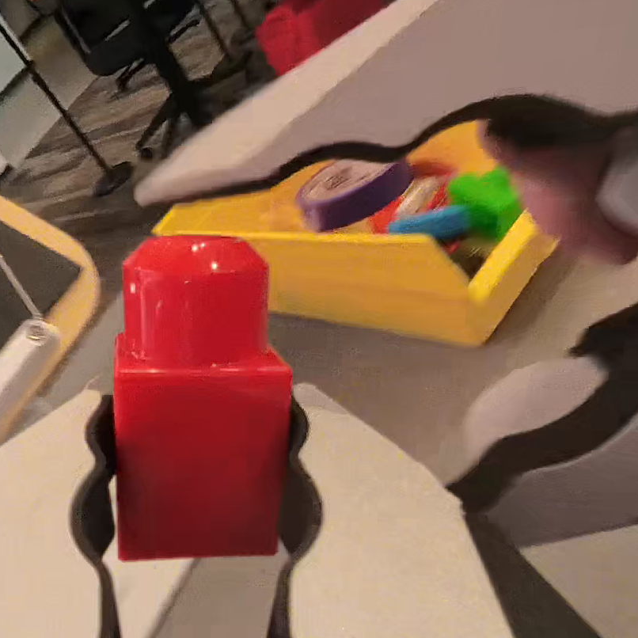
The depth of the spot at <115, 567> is 42.7 cm.
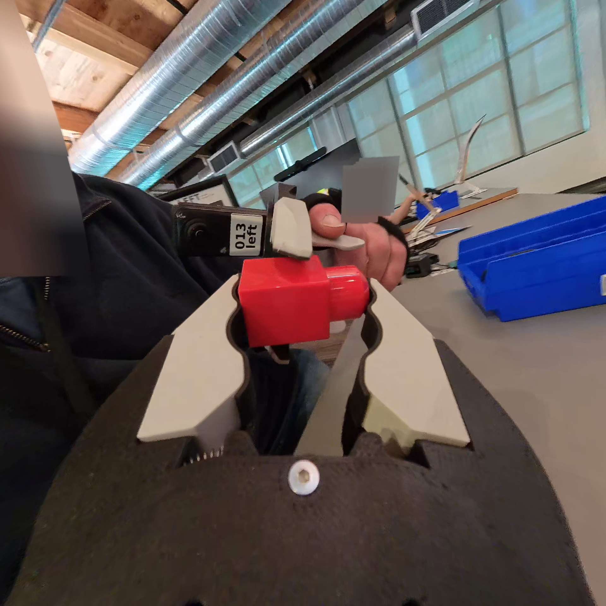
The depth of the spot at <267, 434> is 35.9 cm.
